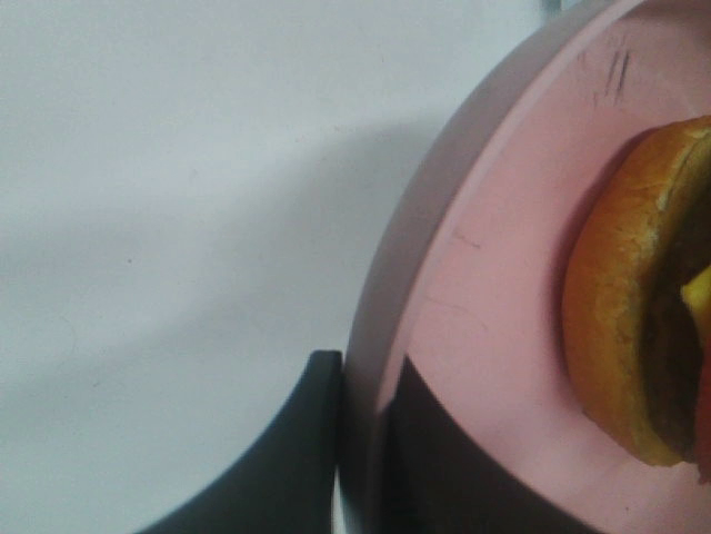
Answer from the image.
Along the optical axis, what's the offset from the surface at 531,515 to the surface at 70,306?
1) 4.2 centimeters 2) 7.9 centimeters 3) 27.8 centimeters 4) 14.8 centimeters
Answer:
4
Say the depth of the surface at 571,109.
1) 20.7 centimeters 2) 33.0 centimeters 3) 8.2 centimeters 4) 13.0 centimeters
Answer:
4
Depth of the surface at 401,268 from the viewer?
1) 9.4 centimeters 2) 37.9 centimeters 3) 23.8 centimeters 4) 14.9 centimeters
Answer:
1
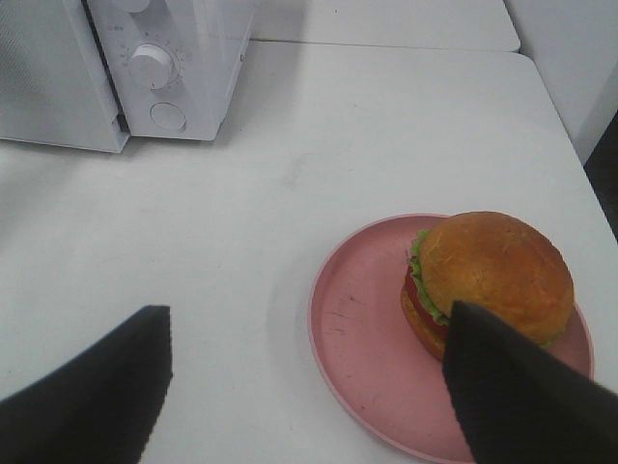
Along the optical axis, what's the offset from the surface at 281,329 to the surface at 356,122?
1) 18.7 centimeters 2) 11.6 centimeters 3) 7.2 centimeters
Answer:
1
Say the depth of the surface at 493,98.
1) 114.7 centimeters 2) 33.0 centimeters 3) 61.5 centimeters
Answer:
3
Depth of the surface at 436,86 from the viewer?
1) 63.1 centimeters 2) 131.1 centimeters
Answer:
1
